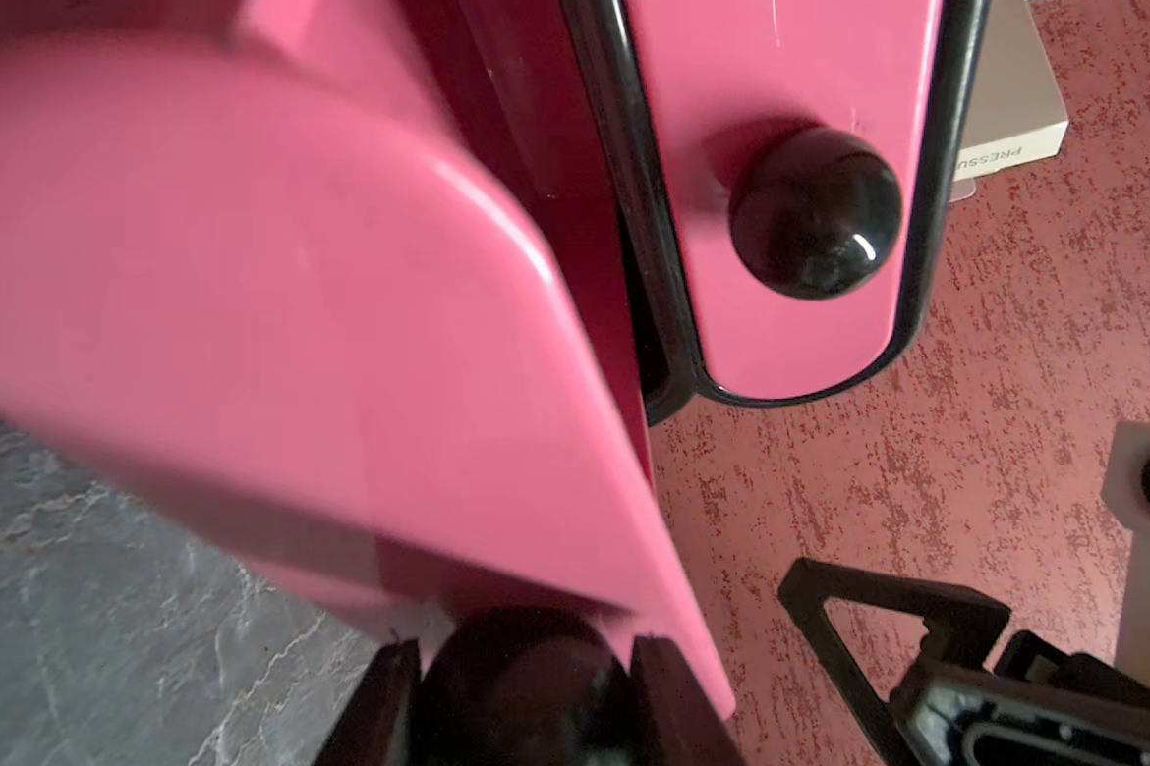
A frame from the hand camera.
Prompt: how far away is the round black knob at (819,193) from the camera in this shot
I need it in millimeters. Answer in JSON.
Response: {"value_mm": 118}

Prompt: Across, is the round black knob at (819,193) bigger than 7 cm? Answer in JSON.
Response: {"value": false}

